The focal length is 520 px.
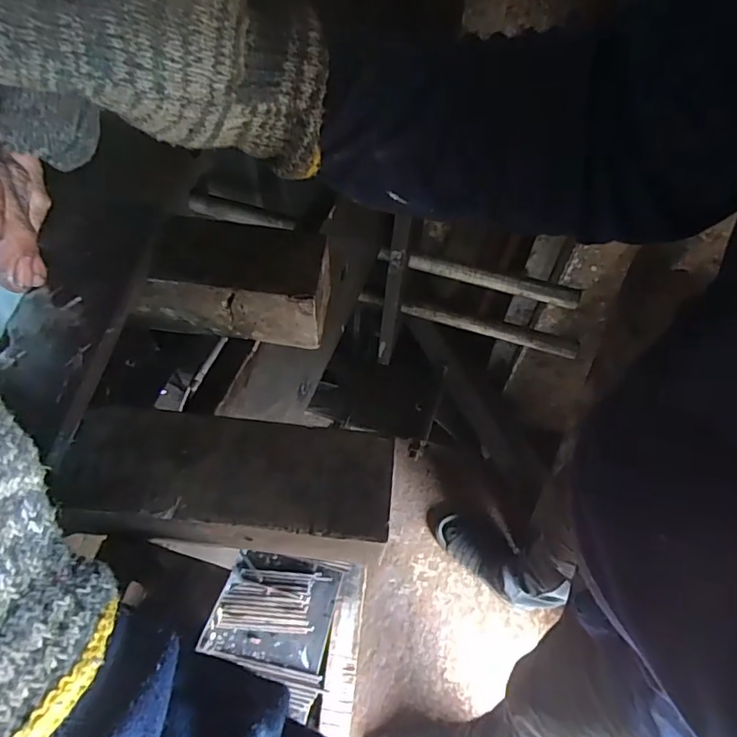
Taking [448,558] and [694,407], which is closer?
[694,407]

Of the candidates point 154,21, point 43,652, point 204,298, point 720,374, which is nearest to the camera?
point 43,652

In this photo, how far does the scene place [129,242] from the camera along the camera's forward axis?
0.286 meters

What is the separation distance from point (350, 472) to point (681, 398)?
0.267m

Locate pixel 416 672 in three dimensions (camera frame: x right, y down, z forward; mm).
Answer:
(100, 631, 1082)

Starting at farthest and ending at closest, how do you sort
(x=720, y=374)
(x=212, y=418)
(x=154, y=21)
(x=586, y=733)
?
1. (x=586, y=733)
2. (x=720, y=374)
3. (x=212, y=418)
4. (x=154, y=21)

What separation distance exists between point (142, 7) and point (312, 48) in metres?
0.070

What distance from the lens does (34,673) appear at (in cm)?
12.3

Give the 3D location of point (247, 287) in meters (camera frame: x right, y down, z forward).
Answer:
(-0.064, -0.043, 0.277)

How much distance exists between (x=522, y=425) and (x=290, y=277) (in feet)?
3.612

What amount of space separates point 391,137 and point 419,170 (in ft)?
0.089

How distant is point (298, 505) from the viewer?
21.9 centimetres

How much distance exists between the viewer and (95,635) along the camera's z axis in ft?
0.445

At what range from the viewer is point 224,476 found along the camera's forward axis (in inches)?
8.83

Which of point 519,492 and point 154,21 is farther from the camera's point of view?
point 519,492

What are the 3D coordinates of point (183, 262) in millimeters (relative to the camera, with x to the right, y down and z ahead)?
(-100, -57, 284)

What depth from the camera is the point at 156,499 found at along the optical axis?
21.8cm

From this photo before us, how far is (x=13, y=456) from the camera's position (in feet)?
0.453

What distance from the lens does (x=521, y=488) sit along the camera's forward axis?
4.128 feet

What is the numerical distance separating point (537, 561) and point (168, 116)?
1.006 m

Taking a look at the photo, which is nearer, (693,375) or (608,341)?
(693,375)

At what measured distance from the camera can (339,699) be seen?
1.017 metres

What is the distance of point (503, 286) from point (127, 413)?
51.9 cm
